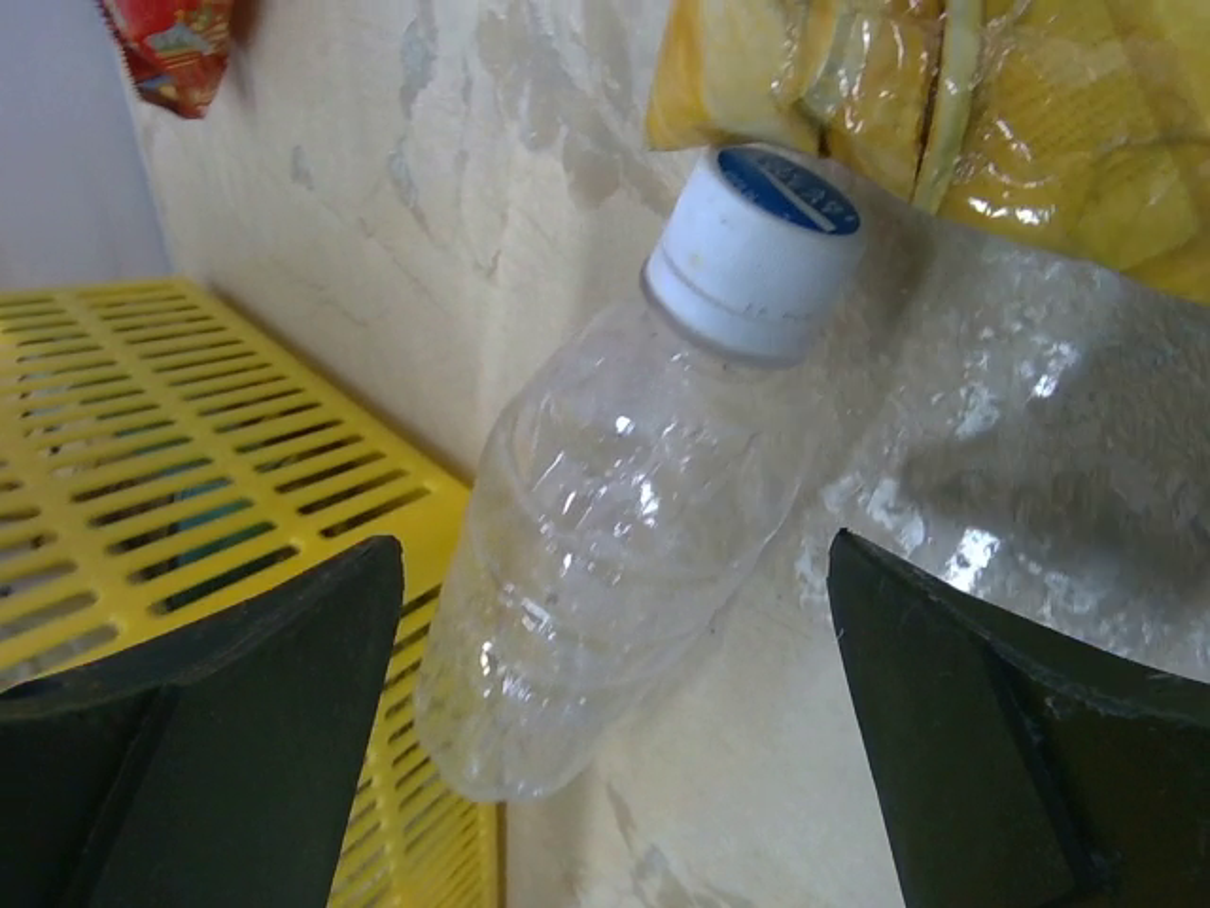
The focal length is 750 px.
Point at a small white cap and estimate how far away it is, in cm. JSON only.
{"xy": [753, 260], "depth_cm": 10.8}
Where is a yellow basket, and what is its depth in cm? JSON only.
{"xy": [186, 468], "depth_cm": 24.5}
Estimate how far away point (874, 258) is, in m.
0.139
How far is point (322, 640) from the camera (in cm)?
11.1
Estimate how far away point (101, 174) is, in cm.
38.0
